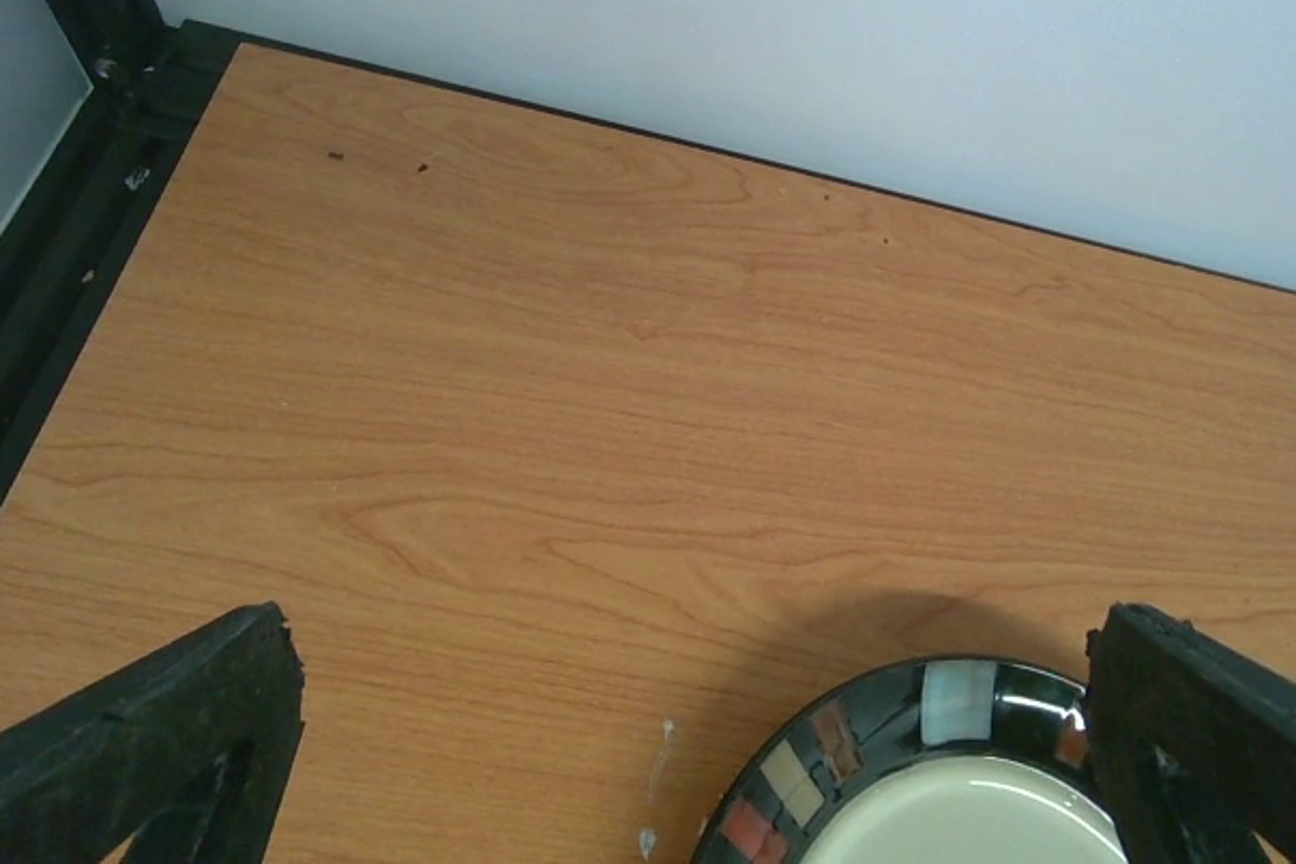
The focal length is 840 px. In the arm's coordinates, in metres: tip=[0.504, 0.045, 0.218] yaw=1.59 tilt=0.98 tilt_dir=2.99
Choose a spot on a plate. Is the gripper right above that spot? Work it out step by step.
Plate: at (940, 757)
Spot straight below the gripper: (540, 770)
Offset right in the picture ≈ 0.132 m
Offset up in the picture ≈ 0.004 m
Picture right, in the arm's axes = (cos(yaw), sin(yaw)) = (cos(1.59), sin(1.59)) = (-0.019, 1.000)
Picture up, in the arm's axes = (-sin(yaw), cos(yaw)) = (-1.000, -0.019)
Move = offset right × picture right + offset up × picture up = 0.132 × (-0.019, 1.000) + 0.004 × (-1.000, -0.019) = (-0.007, 0.132) m
Goal = tip + move = (0.504, 0.045) + (-0.007, 0.132) = (0.497, 0.177) m
Length of the move = √((-0.007)² + 0.132²) = 0.132 m
Lined up (within 0.02 m)? 0.132 ≥ 0.02, so no
